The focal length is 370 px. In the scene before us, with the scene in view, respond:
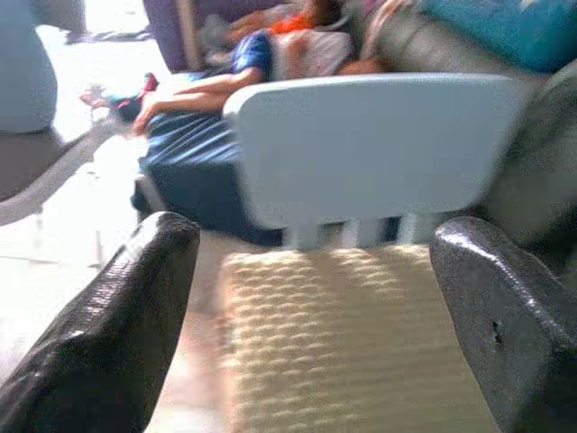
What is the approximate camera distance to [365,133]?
17.59 inches

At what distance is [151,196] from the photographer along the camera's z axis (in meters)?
1.024

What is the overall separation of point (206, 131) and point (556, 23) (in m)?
0.912

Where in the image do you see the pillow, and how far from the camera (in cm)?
(352, 334), 44.0 cm

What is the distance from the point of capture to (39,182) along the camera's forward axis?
628 mm

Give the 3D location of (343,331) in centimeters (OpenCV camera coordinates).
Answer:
(6.3, 13.5, 44.1)

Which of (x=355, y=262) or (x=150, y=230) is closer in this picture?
(x=150, y=230)

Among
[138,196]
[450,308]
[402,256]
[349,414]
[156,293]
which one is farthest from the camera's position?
[138,196]

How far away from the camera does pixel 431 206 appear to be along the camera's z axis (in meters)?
0.534

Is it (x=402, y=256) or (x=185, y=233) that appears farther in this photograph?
(x=402, y=256)

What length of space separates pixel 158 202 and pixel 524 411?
3.514 ft

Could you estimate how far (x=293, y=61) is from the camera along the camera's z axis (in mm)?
1191

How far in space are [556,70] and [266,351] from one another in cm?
97.4

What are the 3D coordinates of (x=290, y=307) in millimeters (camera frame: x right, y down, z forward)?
(-1, 109, 456)

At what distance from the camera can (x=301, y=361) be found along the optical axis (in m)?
0.415

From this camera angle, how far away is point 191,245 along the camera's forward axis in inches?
3.68

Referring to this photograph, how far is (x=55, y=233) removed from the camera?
1.074m

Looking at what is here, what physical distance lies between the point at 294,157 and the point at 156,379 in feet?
1.274
